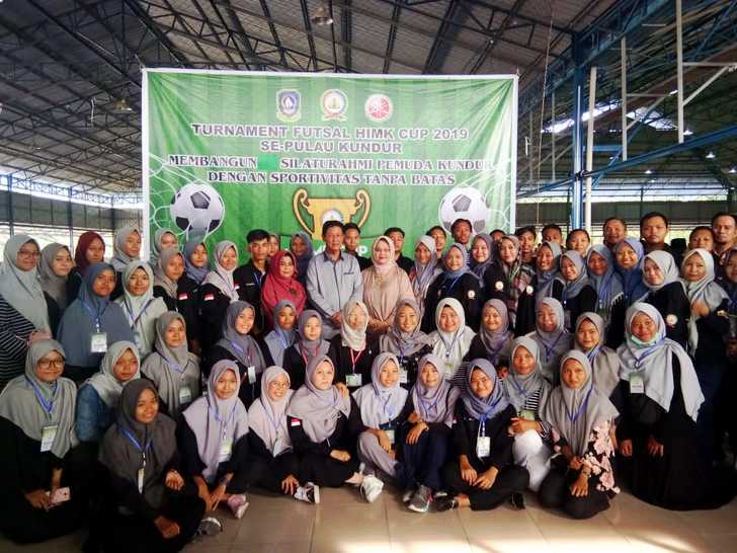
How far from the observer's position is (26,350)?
9.74ft

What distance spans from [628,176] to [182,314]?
76.5 feet

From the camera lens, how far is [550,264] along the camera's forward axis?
3.74m

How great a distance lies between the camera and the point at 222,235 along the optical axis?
16.1ft

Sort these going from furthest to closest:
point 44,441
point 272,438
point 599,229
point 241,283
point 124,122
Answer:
1. point 599,229
2. point 124,122
3. point 241,283
4. point 272,438
5. point 44,441

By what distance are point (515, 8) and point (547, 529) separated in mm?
6351

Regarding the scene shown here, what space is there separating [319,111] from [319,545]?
3.79 meters

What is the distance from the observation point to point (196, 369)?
3.21 meters

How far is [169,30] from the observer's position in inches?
387

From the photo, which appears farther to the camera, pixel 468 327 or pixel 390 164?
pixel 390 164

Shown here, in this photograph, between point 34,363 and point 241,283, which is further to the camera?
point 241,283

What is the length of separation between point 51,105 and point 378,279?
13.4 metres

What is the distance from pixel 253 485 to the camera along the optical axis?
302 centimetres

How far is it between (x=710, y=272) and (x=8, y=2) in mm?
10448

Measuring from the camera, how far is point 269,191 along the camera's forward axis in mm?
4922

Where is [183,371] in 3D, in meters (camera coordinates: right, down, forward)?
(-1.16, 0.59, 3.13)

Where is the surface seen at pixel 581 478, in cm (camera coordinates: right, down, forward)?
(116, 110, 273)

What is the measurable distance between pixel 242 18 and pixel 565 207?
20638 millimetres

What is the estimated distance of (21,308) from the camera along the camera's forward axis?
9.91 ft

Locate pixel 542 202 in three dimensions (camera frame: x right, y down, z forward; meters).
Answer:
(8.80, -3.77, 25.36)

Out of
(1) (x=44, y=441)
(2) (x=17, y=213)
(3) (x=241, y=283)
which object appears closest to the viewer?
(1) (x=44, y=441)

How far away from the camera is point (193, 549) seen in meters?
2.43

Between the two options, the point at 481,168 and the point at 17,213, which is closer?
the point at 481,168
